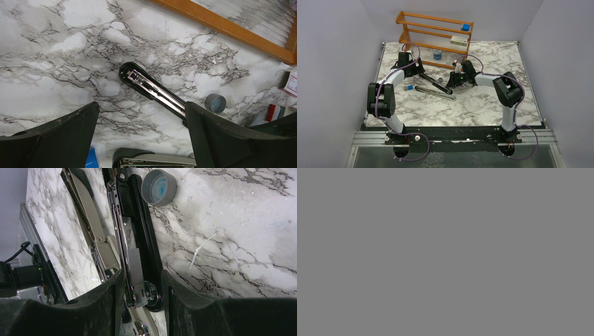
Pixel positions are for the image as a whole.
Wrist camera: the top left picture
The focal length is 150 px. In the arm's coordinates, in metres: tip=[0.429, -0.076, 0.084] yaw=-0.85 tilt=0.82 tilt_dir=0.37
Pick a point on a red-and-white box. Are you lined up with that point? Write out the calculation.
Red-and-white box: at (290, 82)
Where the gripper would land if lowered straight down: (127, 93)
Error right in the image ≈ 0.343 m
Error up in the image ≈ 0.007 m
Image right, in the arm's axes = (cos(yaw), sin(yaw)) = (cos(-0.85), sin(-0.85)) = (0.660, -0.751)
Image up, in the arm's axes = (-sin(yaw), cos(yaw)) = (0.751, 0.660)
Move = error right · image right + error up · image up = 0.343 · (0.660, -0.751) + 0.007 · (0.751, 0.660) = (0.232, -0.253) m
New position = tip + move = (0.429, -0.076) + (0.232, -0.253) = (0.661, -0.329) m
Distance to move = √(0.232² + (-0.253)²) = 0.343 m
Lined up (within 0.02 m)? 0.343 ≥ 0.02, so no
